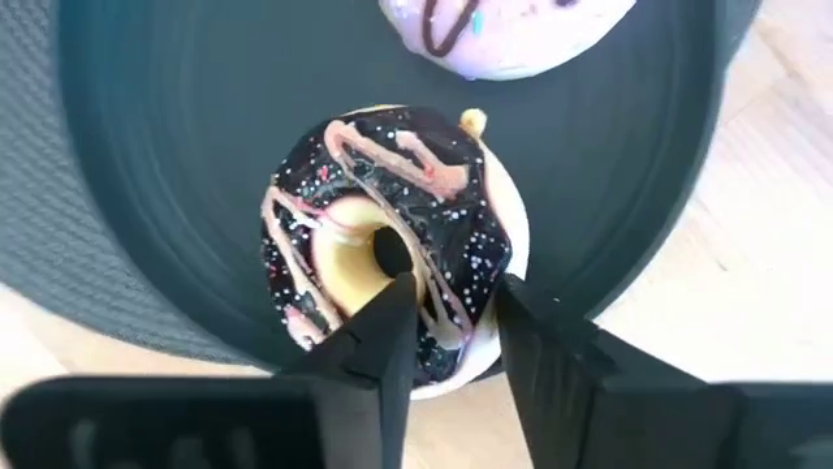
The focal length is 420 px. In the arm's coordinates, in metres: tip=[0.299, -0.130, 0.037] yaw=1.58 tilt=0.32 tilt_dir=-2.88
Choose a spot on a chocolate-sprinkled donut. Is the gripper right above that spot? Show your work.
Chocolate-sprinkled donut: at (389, 248)
Going straight down, the gripper lands at: (456, 307)
Error right in the image ≈ -0.019 m
Error up in the image ≈ 0.014 m
Image right, in the arm's axes = (cos(yaw), sin(yaw)) = (cos(1.58), sin(1.58)) = (-0.009, 1.000)
Image up, in the arm's axes = (-sin(yaw), cos(yaw)) = (-1.000, -0.009)
Move = error right * image right + error up * image up = -0.019 * (-0.009, 1.000) + 0.014 * (-1.000, -0.009) = (-0.014, -0.019) m
New position = tip + move = (0.299, -0.130) + (-0.014, -0.019) = (0.285, -0.149) m
Distance to move = sqrt((-0.014)^2 + (-0.019)^2) = 0.024 m
Lined up (within 0.02 m)? 0.024 >= 0.02, so no
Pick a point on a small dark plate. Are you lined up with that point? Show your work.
Small dark plate: at (155, 170)
Going straight down, the gripper lands at: (456, 307)
Error right in the image ≈ -0.104 m
Error up in the image ≈ 0.039 m
Image right, in the arm's axes = (cos(yaw), sin(yaw)) = (cos(1.58), sin(1.58)) = (-0.009, 1.000)
Image up, in the arm's axes = (-sin(yaw), cos(yaw)) = (-1.000, -0.009)
Move = error right * image right + error up * image up = -0.104 * (-0.009, 1.000) + 0.039 * (-1.000, -0.009) = (-0.038, -0.104) m
New position = tip + move = (0.299, -0.130) + (-0.038, -0.104) = (0.261, -0.234) m
Distance to move = sqrt((-0.038)^2 + (-0.104)^2) = 0.111 m
Lined up (within 0.02 m)? 0.111 >= 0.02, so no
